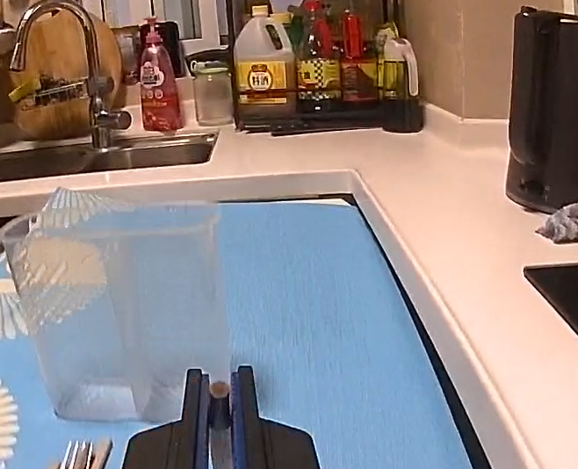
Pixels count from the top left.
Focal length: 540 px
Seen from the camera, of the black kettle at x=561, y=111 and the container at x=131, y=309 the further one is the black kettle.
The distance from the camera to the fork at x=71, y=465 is thirty-two centimetres.
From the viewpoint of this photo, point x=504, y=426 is twenty-eight centimetres away.
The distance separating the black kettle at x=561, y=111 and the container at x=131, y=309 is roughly fifty-two centimetres.
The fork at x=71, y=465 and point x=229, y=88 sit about one hundred eight centimetres from each other.
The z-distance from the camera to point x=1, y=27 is one hundred twenty centimetres.
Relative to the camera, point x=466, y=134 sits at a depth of ninety-three centimetres.
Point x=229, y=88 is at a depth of one hundred twenty-seven centimetres.
